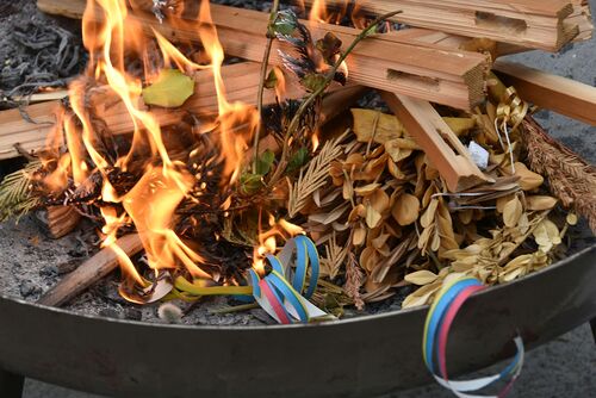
Q: Is the gap between the camera and the colorful ribbon located at column 274, row 285 smaller than 3.5 meters? Reply YES or NO.
A: YES.
Q: Is the gap between the camera and the thin twig located at column 321, row 92 smaller than 1 meter? Reply YES or NO.
A: NO.
Q: Is the gap between the camera and the green leaf located at column 169, row 89 smaller than 1 meter? Reply YES or NO.
A: NO.
